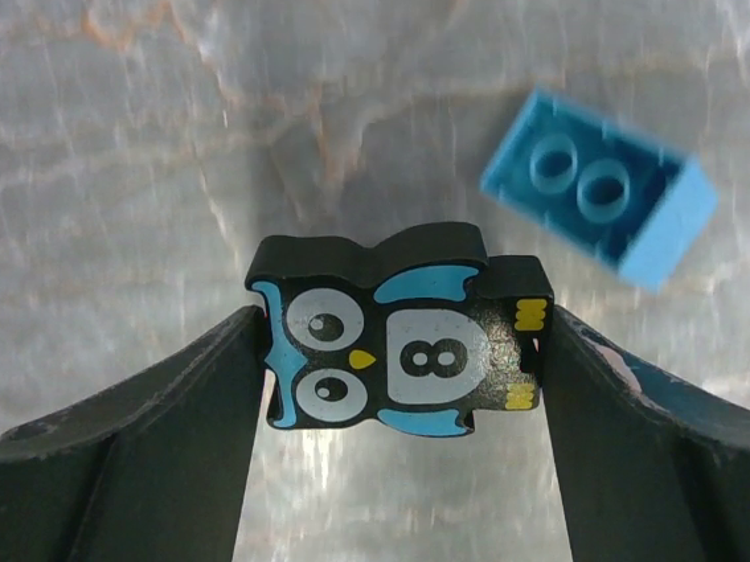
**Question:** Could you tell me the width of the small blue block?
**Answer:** 3.0 cm.

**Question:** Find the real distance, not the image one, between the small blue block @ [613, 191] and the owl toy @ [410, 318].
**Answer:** 6.0 cm.

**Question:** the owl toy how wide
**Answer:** 6.5 cm.

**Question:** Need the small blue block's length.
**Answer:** 5.8 cm.

